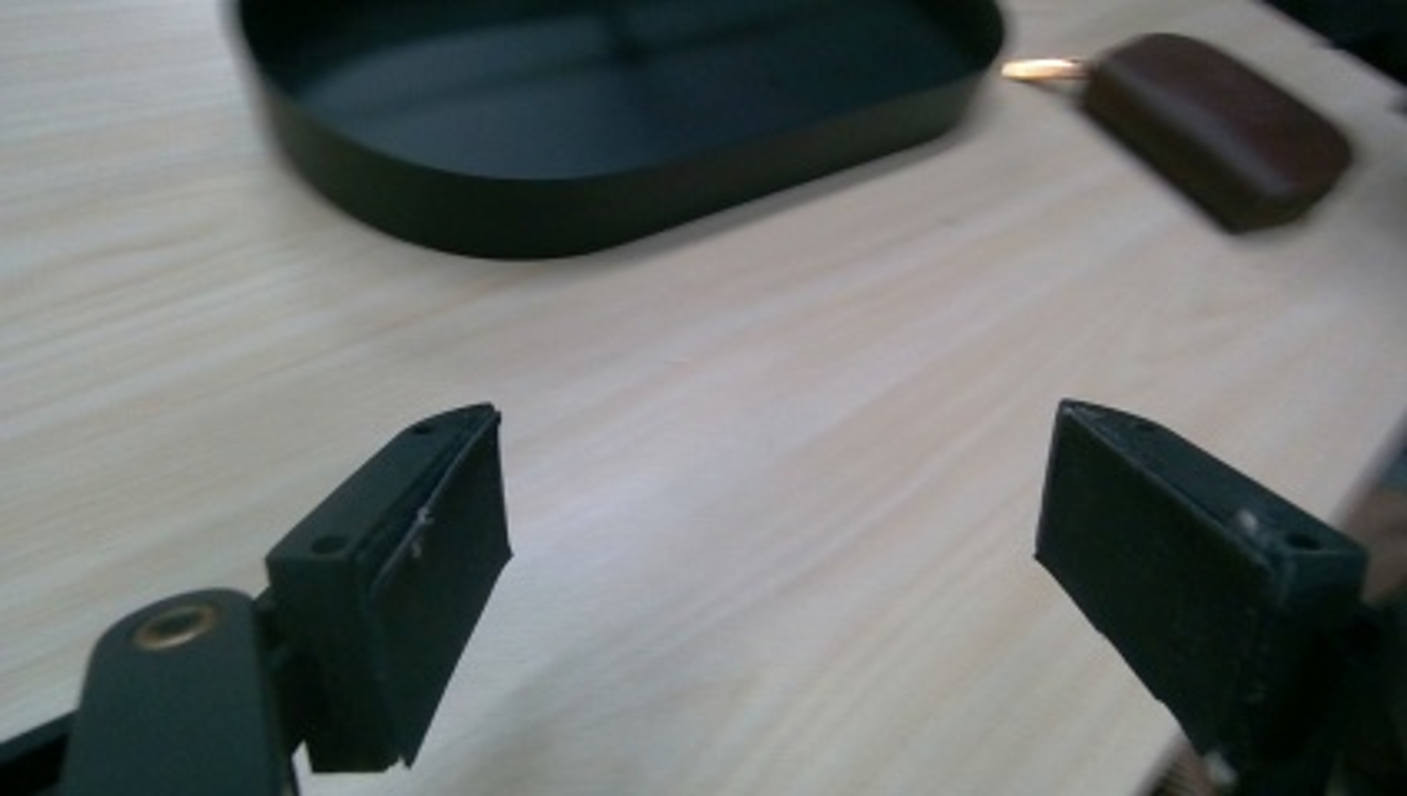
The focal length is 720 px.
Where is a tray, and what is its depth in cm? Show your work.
Pixel: (519, 127)
Edge pixels: (273, 129), (950, 129)
Apparent span = 950 - 273 = 677 px
Physical span ≈ 23.5 cm
Distance from the camera = focal length · physical span / apparent span = 720 · 23.5 / 677 = 25.0 cm
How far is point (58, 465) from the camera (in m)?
0.150
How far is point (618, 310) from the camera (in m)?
0.206
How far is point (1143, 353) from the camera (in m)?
0.244
